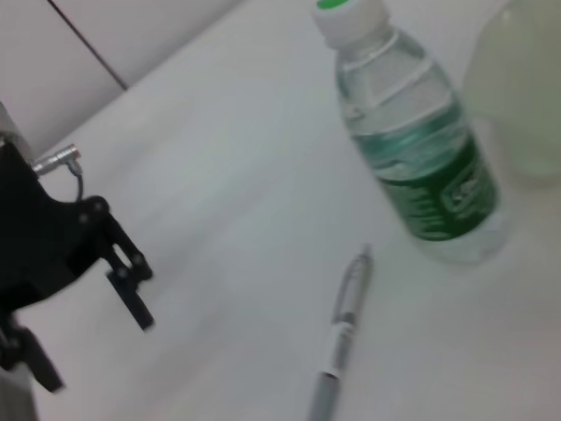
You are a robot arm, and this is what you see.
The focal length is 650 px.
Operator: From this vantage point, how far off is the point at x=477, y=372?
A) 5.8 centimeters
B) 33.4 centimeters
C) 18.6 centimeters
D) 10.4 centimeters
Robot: B) 33.4 centimeters
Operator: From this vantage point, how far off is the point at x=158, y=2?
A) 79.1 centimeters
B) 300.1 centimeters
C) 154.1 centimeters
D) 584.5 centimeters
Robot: A) 79.1 centimeters
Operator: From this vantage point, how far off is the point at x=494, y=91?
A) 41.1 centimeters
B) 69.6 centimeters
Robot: A) 41.1 centimeters
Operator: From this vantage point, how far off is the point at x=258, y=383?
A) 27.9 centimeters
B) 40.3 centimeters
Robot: B) 40.3 centimeters
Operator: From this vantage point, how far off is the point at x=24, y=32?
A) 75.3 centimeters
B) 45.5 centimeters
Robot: A) 75.3 centimeters
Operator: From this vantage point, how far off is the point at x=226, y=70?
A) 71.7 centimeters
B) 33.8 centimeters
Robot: A) 71.7 centimeters
